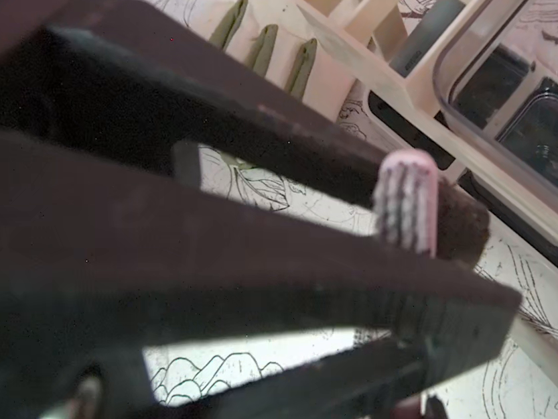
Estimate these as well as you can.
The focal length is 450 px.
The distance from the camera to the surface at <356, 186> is 0.079 m.
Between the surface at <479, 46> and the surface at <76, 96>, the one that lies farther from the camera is the surface at <479, 46>.
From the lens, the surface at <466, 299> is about 0.064 m away.
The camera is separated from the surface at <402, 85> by 0.141 m.
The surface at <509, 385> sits 0.199 m from the camera.
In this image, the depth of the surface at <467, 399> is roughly 0.208 m.
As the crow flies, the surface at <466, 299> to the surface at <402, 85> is 0.094 m.
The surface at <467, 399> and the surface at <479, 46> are 0.154 m apart.
